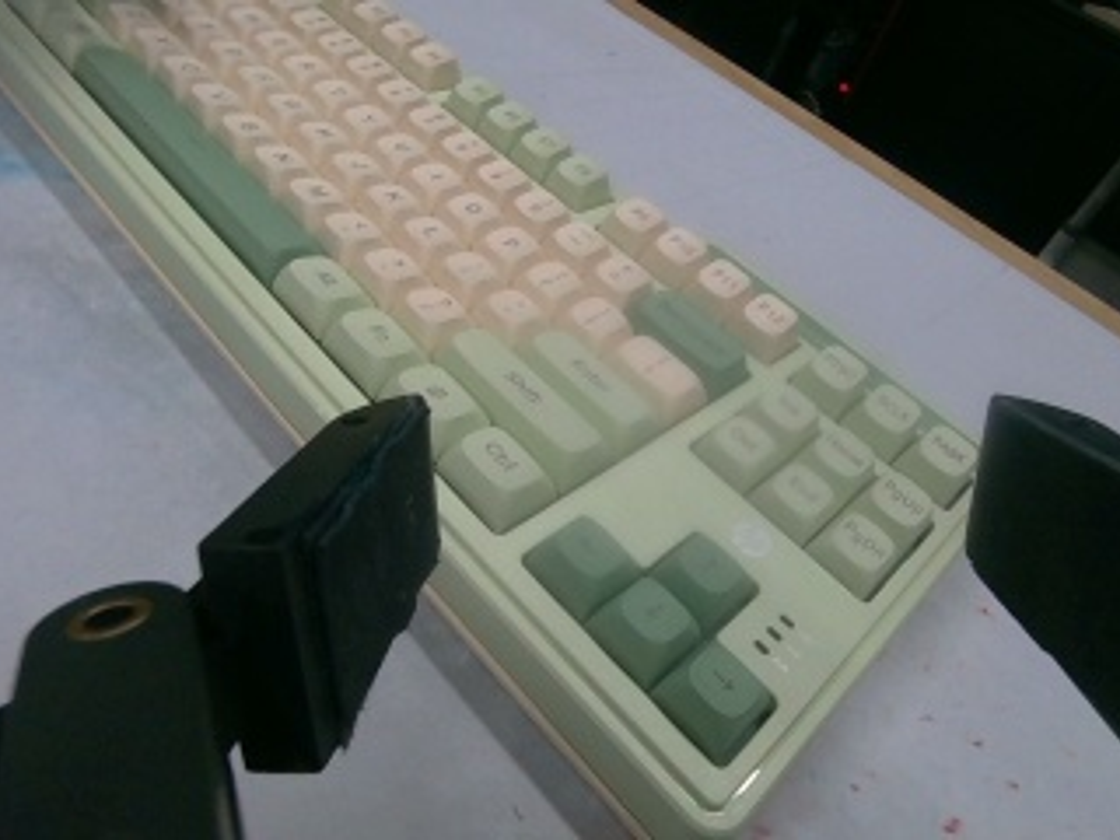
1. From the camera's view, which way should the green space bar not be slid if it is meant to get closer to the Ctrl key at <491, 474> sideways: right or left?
Left.
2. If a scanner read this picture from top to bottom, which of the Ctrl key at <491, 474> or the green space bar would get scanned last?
The Ctrl key.
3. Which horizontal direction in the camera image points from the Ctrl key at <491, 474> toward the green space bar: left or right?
Left.
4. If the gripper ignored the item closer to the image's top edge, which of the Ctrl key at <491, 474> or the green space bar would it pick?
The Ctrl key.
